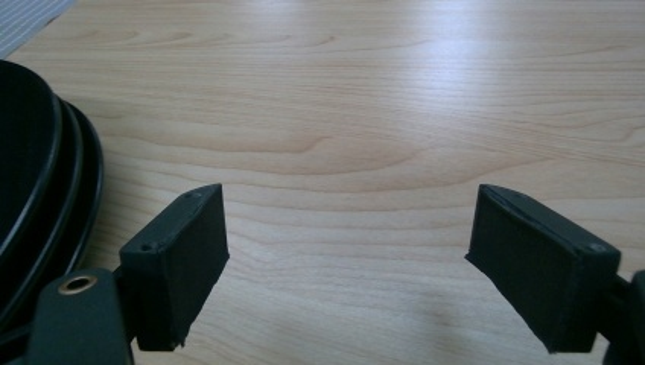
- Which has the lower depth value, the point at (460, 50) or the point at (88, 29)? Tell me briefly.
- Going with the point at (460, 50).
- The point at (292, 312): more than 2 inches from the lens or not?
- Yes.
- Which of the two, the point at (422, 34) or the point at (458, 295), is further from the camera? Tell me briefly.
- The farther one is the point at (422, 34).
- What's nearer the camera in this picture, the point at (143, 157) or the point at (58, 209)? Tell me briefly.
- That would be the point at (58, 209).
